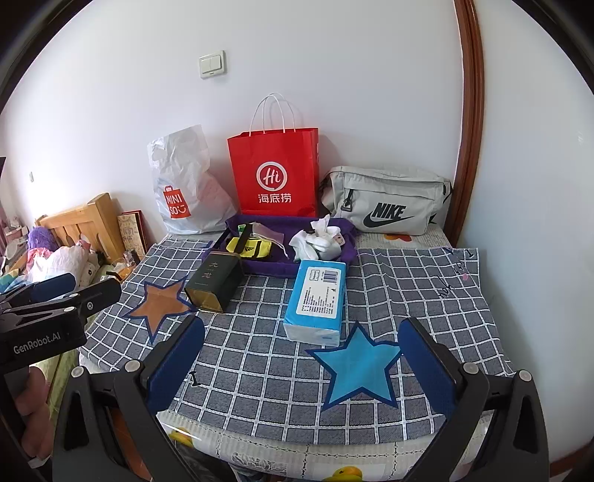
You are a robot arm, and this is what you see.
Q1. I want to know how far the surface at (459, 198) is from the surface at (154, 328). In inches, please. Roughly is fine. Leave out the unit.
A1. 37

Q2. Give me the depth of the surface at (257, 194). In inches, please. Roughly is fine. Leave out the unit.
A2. 25

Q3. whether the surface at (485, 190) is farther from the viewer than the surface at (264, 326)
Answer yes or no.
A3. Yes.

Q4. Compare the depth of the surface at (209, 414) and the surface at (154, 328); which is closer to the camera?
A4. surface at (209, 414)

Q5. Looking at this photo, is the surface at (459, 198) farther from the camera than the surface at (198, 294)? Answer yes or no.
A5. Yes.

